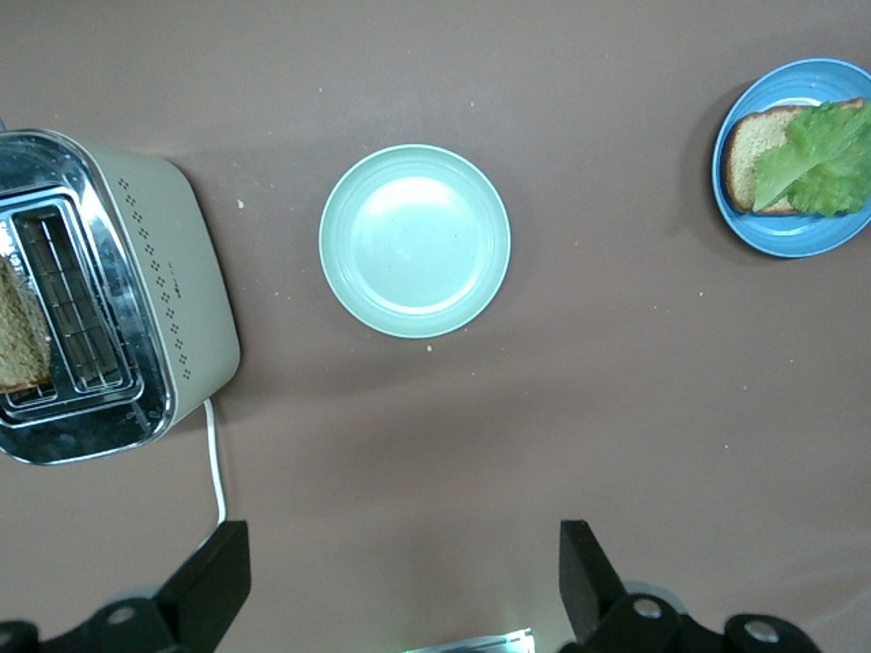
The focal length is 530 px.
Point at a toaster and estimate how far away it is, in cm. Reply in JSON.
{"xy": [104, 237], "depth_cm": 38.4}
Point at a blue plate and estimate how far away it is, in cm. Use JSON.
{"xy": [809, 80], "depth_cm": 55.0}
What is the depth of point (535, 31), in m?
0.53
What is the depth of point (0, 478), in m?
0.61
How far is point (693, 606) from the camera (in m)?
0.68
